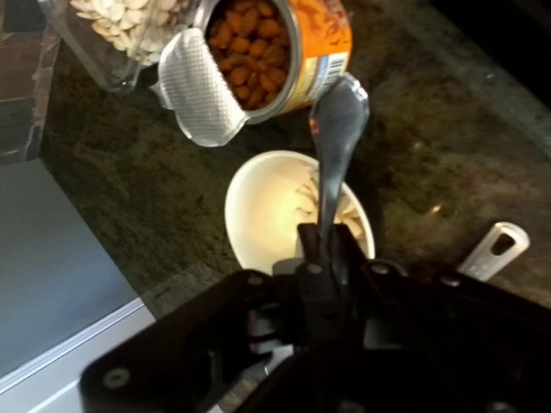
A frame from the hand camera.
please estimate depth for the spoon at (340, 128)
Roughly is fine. 16 centimetres
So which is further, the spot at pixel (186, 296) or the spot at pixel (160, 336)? The spot at pixel (186, 296)
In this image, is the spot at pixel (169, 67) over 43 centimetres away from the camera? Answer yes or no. No
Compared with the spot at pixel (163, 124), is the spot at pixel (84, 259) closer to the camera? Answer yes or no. No
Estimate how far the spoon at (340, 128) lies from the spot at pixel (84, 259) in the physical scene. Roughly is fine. 104 centimetres
